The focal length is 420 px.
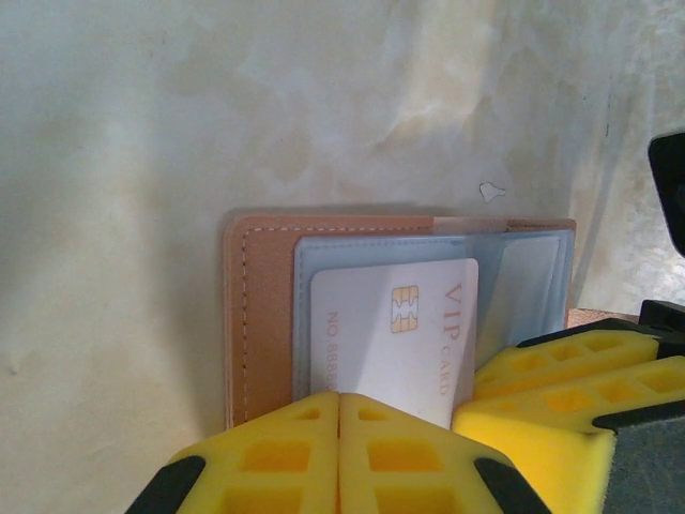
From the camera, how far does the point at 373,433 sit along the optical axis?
0.072m

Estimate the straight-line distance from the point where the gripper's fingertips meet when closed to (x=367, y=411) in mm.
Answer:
14

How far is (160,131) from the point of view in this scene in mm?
72

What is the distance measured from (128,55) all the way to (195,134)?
0.016 metres

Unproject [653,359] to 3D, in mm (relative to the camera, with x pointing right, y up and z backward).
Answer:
(91, -28, -120)

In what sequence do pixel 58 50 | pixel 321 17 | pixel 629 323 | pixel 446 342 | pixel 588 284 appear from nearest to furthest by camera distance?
pixel 58 50
pixel 321 17
pixel 446 342
pixel 629 323
pixel 588 284

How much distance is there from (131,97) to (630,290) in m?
0.296

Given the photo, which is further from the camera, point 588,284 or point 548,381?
point 588,284

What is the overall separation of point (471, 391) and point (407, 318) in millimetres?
39

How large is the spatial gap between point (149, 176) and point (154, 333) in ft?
0.091

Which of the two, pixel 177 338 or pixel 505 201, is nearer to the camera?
pixel 177 338

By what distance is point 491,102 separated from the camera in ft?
0.451

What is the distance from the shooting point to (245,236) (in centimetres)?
8.1

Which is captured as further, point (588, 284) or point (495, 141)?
point (588, 284)

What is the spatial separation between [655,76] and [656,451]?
253 millimetres

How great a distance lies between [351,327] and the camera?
9.5 centimetres

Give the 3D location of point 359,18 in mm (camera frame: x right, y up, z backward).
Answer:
(6, 57, -98)

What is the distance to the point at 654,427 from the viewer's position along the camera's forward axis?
0.294 feet

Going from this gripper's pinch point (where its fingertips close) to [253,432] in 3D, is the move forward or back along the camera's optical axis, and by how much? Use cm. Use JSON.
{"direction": "back", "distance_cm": 2.1}

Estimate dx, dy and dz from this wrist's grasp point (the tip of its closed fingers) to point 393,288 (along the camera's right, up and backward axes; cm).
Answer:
(1.3, 2.8, -0.8)

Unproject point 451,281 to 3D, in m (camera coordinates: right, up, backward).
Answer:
(0.031, -0.006, -0.114)

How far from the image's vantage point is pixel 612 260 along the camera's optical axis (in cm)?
23.4

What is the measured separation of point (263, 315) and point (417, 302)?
0.136 ft

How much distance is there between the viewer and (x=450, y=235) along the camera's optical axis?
0.117 metres

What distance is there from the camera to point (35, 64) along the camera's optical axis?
6.0 cm

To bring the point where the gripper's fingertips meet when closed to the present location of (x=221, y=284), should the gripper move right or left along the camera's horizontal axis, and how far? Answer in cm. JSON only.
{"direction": "left", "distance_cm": 2.3}

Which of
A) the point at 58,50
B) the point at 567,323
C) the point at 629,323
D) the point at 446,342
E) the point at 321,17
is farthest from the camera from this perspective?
the point at 567,323
